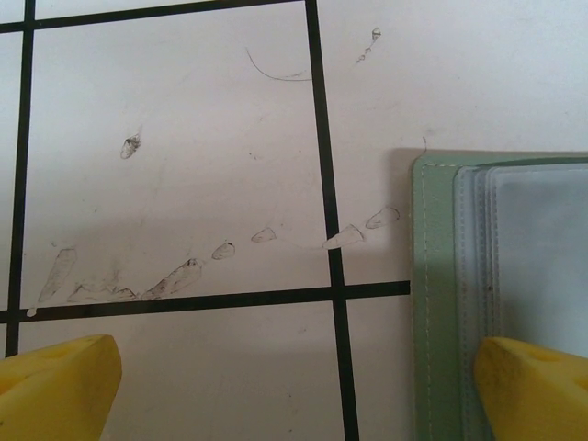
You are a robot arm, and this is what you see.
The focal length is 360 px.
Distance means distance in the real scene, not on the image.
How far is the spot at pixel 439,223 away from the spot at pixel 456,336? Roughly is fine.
Approximately 3 cm.
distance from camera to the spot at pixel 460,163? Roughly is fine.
Approximately 11 cm.
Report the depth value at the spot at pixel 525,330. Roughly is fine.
Approximately 10 cm.
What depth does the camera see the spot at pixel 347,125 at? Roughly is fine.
Approximately 11 cm.
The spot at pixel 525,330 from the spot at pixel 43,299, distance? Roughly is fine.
Approximately 14 cm.
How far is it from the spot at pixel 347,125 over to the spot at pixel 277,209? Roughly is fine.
Approximately 3 cm.
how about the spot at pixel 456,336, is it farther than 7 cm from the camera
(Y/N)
Y.
